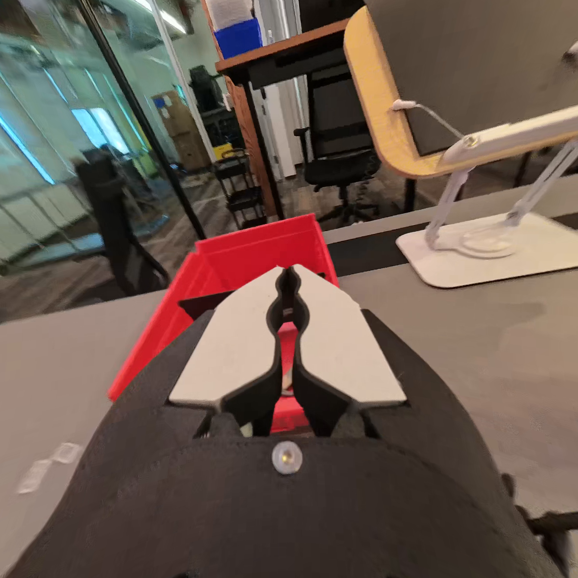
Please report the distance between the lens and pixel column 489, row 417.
8.4 inches.
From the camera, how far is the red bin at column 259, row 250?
16.9 inches.
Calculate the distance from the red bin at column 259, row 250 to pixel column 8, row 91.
268.1 inches.
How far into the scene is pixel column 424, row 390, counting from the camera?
2.6 inches.
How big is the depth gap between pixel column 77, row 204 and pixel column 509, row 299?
162.9 inches.
